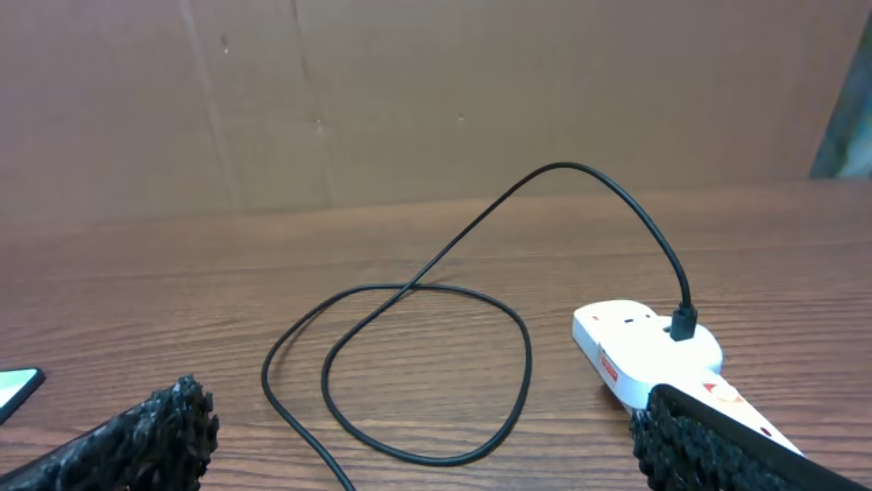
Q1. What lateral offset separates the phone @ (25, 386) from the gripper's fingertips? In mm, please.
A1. left: 331 millimetres

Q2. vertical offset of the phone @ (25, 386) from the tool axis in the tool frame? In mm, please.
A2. down: 181 millimetres

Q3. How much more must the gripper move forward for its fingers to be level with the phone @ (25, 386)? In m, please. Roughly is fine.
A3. 0.20 metres

